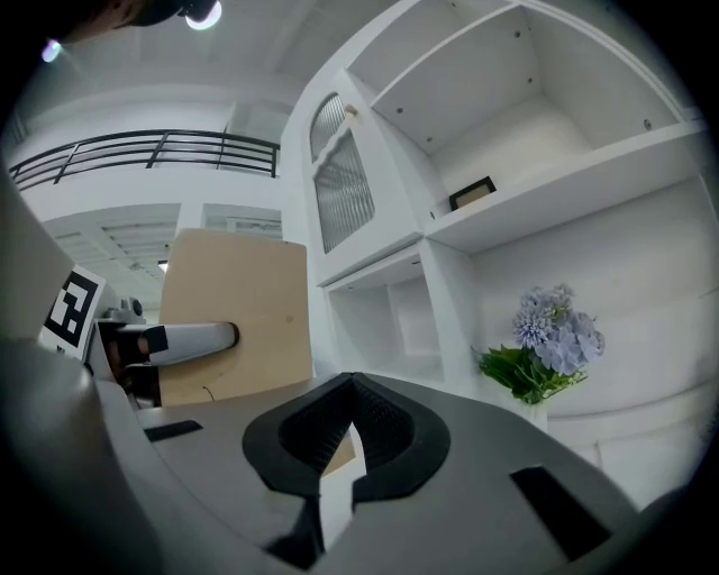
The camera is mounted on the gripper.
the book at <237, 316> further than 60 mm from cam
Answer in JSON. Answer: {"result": true}
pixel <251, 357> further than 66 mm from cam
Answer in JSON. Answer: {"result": true}
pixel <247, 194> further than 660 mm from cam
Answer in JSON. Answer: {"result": true}
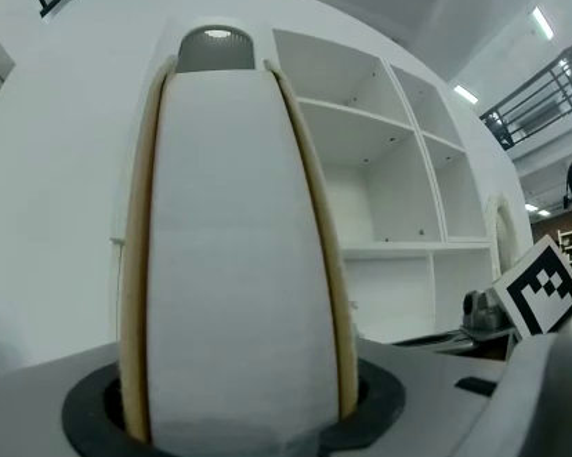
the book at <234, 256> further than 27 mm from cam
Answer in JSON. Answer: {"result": true}
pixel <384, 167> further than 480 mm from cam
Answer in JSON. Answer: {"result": true}
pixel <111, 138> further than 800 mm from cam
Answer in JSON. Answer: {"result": false}
